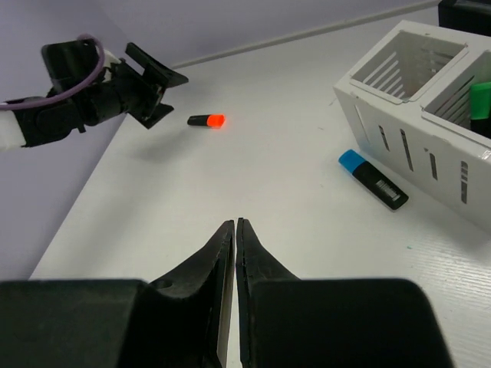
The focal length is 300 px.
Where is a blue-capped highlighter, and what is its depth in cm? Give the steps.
Location: (365, 172)
Edges: (343, 154), (402, 204)
Span in the image = sqrt((402 - 343)^2 + (204 - 154)^2) = 77 px
Actual span ≈ 10.2 cm
Depth = focal length * actual span / span in the image = 300 * 10.2 / 77 = 39.7 cm
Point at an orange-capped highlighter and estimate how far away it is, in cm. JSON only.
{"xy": [215, 120], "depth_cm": 61.8}
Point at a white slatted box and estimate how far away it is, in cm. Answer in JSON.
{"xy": [428, 106], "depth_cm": 26.2}
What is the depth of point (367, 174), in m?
0.383
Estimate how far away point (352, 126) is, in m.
0.382
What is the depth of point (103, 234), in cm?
65.0
